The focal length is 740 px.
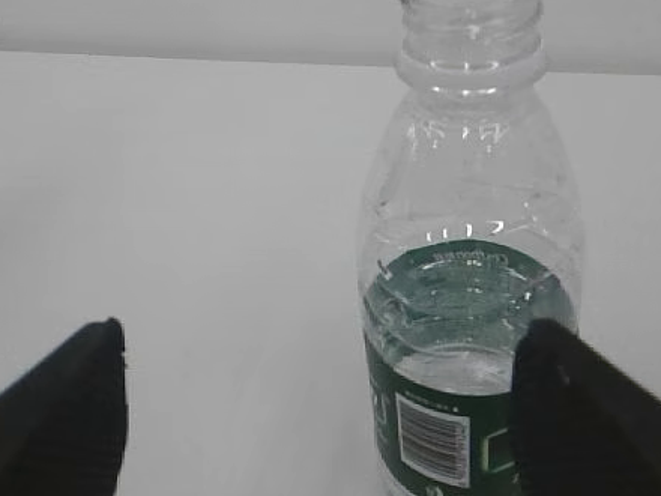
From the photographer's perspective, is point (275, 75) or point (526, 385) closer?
point (526, 385)

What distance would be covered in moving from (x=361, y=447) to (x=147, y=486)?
7.6 cm

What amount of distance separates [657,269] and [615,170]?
7.8 cm

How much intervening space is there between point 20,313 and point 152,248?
67 mm

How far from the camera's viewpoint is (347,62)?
1.738ft

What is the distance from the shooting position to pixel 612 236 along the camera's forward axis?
34.7 cm

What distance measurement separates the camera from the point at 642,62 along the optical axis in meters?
0.481

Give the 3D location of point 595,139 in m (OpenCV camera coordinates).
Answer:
(0.148, -0.061, 0.413)

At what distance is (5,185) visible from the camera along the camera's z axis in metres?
0.427

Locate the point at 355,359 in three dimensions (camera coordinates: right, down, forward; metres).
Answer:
(0.010, 0.045, 0.303)

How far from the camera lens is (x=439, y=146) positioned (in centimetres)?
17.4

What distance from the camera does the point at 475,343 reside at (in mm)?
185

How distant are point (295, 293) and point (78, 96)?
10.60 inches

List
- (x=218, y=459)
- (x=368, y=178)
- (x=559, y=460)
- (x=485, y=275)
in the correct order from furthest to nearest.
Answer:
(x=368, y=178)
(x=218, y=459)
(x=485, y=275)
(x=559, y=460)

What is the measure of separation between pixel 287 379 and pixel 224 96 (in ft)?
0.834

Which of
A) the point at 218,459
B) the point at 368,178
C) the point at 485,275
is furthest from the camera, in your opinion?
the point at 368,178

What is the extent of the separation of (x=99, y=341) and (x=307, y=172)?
31.3 cm

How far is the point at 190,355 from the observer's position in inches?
12.29

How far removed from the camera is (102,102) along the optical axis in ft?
1.645

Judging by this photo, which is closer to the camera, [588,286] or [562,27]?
[588,286]

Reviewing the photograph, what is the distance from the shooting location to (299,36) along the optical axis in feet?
1.725

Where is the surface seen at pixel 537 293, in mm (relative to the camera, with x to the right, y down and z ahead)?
(51, 11, 186)
